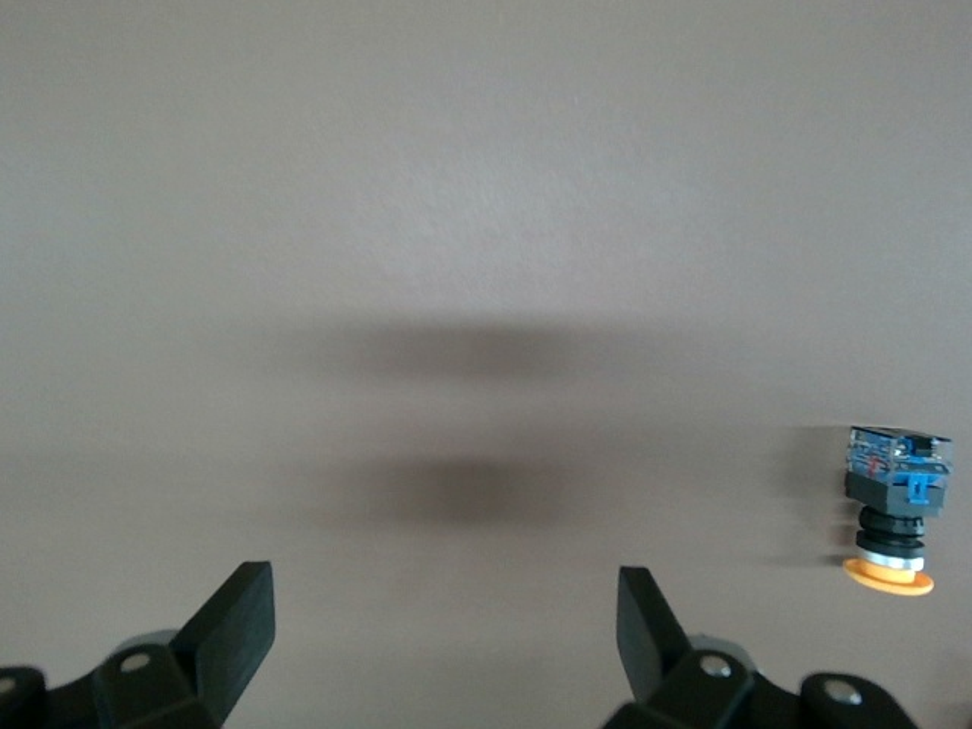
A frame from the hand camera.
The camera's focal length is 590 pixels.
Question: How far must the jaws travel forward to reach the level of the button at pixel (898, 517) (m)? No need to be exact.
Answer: roughly 0.12 m

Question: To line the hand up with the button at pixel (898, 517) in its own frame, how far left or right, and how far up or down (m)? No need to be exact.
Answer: right by 0.21 m and down by 0.03 m

